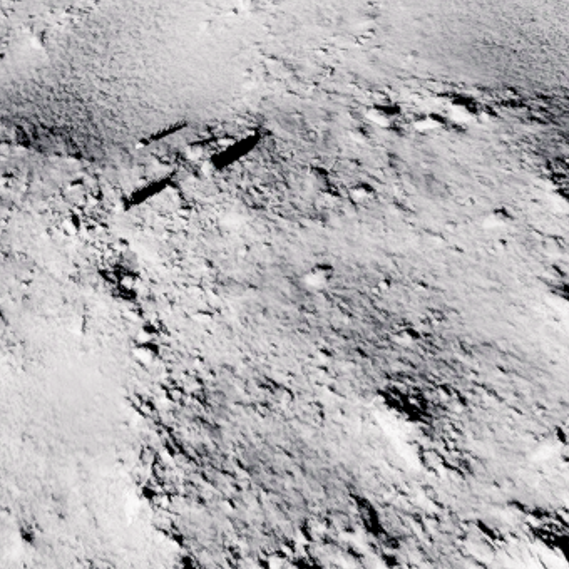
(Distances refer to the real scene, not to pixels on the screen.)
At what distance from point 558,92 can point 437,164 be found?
0.38 metres

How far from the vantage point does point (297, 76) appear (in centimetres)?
156

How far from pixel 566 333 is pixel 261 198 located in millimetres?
775

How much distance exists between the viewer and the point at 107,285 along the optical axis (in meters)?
1.40

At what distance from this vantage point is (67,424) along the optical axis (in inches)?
49.6

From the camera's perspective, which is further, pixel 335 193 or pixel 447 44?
pixel 447 44

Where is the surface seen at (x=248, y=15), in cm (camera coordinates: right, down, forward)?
(-12, -91, 173)

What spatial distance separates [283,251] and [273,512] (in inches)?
22.4

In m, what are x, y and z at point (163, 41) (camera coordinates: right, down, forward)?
(-0.42, -0.84, 1.78)

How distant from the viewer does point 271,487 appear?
1099 mm

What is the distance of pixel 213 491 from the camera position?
3.68 feet

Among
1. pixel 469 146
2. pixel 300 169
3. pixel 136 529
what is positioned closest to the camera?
pixel 136 529

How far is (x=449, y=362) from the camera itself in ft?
3.66

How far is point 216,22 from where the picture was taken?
1.75m

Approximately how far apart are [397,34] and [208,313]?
1001 mm

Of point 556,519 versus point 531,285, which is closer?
point 556,519

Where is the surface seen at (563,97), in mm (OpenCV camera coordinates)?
(715, -481, 1319)

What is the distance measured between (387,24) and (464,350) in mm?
1036

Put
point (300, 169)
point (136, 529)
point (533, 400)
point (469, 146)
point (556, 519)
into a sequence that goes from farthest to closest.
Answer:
point (300, 169) > point (469, 146) > point (136, 529) > point (533, 400) > point (556, 519)

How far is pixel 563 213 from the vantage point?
1189 millimetres

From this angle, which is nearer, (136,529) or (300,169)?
(136,529)

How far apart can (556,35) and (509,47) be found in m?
0.13

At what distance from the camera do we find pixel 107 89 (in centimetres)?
173
